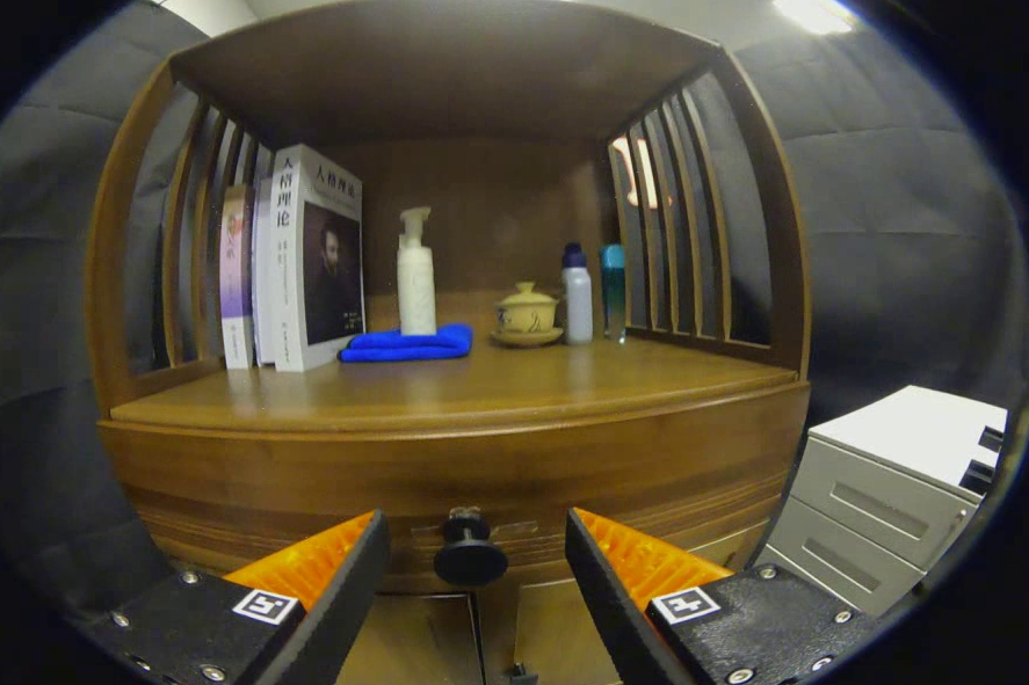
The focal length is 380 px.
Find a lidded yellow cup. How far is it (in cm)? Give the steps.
Position in the image: (526, 314)
Edge pixels: (495, 315), (555, 315)
Span in pixels = 555 - 495 = 60 px
Physical span: about 6.8 cm
Distance = focal length * physical span / span in pixels = 380 * 6.8 / 60 = 43.1 cm
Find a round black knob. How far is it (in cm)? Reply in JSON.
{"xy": [469, 554], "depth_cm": 15.1}
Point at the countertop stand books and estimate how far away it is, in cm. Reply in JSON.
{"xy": [303, 261], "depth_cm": 33.7}
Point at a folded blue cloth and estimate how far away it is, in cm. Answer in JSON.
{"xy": [406, 343], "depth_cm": 38.2}
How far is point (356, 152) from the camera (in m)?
0.487
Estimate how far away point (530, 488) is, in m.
0.195
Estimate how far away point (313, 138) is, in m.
0.437
